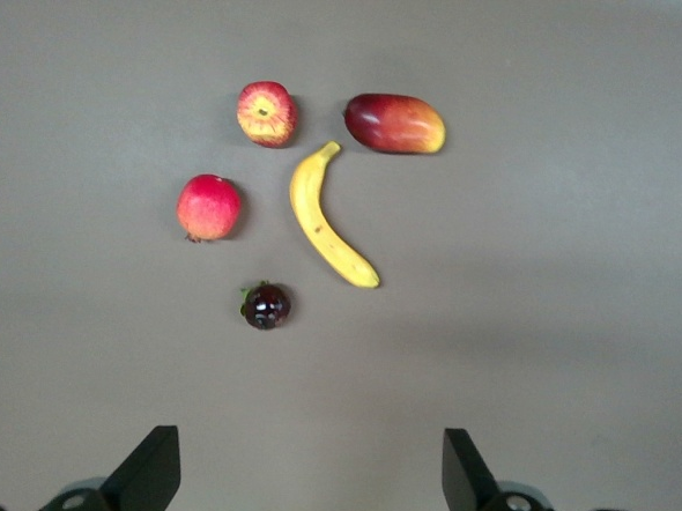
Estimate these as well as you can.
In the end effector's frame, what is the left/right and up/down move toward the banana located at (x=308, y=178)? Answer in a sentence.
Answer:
The gripper should go 0.028 meters left and 0.155 meters up.
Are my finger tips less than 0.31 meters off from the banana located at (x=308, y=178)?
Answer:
no
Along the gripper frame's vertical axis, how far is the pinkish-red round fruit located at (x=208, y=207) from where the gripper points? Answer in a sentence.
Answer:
You'd move 0.118 meters up.
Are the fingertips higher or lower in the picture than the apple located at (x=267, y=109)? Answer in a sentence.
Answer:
The fingertips are lower in the picture.
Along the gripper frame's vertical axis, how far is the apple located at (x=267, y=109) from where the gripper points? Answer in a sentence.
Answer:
In the gripper frame, the vertical correction needed to align with the apple located at (x=267, y=109) is 0.228 meters up.
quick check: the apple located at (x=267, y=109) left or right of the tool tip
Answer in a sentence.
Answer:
The answer is left.
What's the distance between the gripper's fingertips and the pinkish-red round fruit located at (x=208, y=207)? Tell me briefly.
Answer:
My estimate: 0.418 meters.
